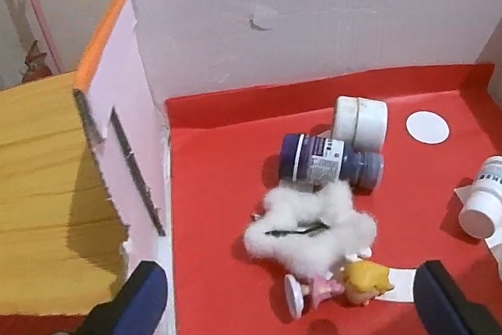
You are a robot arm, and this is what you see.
Which direction, right or left, should a viewer glance to move from the white jar seen at (494,186) over to the blue bottle seen at (307,159) in this picture?
1) left
2) right
-> 1
Scanning the image left to right, which of the blue bottle seen at (307,159) or the white jar seen at (494,186) would the arm reach last?
1) the white jar
2) the blue bottle
-> 1
